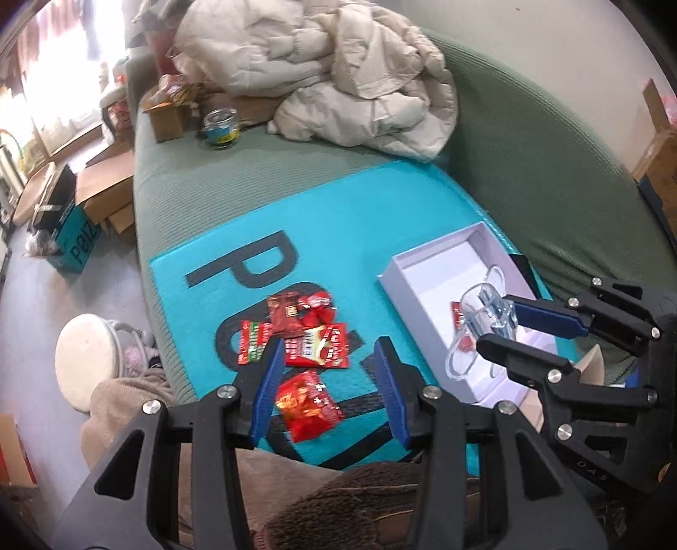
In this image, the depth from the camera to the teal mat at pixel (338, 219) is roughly 16.8 in.
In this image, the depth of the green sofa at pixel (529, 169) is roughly 15.2 in.
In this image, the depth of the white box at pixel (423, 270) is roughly 15.3 in.
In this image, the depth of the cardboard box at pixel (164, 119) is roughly 18.9 in.
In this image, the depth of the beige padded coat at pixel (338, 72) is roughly 18.4 in.
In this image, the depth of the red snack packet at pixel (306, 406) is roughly 10.2 in.
